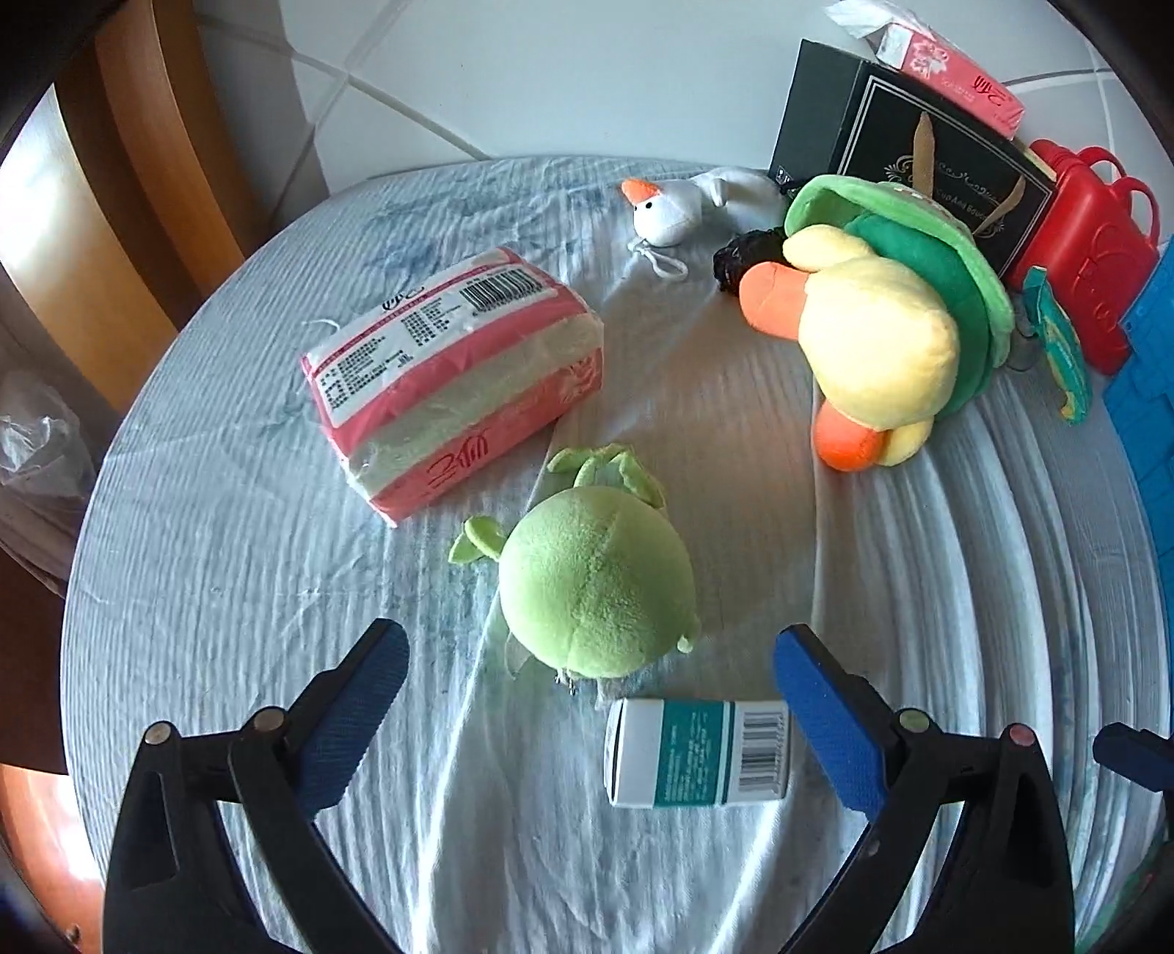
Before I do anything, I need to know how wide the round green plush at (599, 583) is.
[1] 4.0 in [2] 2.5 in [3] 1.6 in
2
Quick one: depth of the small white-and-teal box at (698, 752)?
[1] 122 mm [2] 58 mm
1
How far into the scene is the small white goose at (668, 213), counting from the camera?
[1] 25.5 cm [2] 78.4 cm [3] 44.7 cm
1
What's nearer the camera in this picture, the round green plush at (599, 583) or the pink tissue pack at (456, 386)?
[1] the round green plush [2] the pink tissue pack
1
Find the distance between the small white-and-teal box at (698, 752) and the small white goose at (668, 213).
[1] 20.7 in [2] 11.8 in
2
